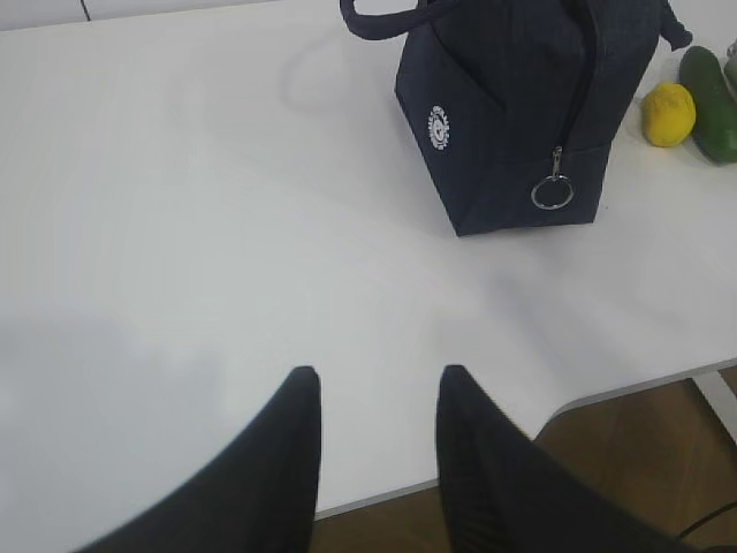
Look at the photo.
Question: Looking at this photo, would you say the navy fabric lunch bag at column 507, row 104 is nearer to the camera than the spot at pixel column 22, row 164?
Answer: yes

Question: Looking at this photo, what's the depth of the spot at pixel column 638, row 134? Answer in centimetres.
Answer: around 49.8 centimetres

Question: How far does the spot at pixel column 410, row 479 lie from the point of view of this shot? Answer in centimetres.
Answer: around 31.8 centimetres

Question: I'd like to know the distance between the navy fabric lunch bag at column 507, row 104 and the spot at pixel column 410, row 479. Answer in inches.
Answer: around 8.9 inches

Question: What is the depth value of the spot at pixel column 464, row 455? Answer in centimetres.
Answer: around 9.0 centimetres

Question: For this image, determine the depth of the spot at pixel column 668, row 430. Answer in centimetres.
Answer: around 104.6 centimetres

